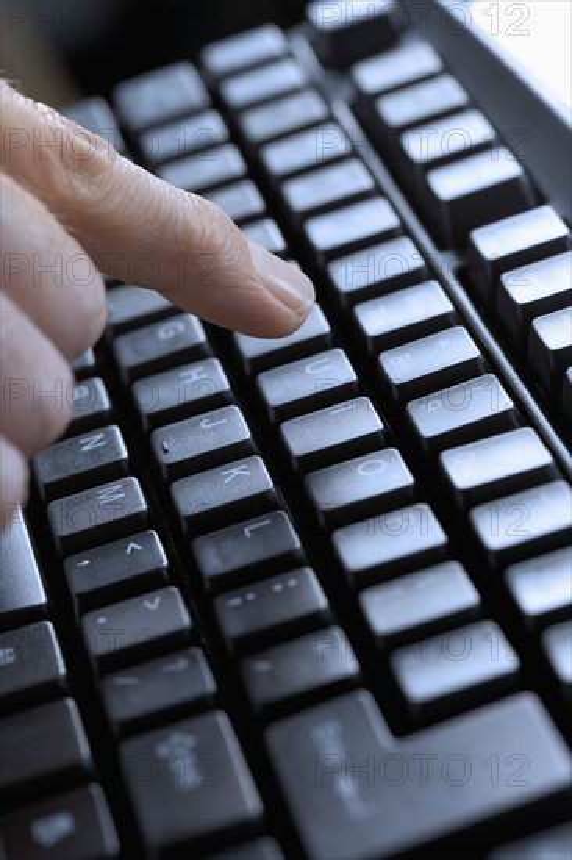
* **sensor-to-key cap at pixel [455, 668] distance:** 0.21m
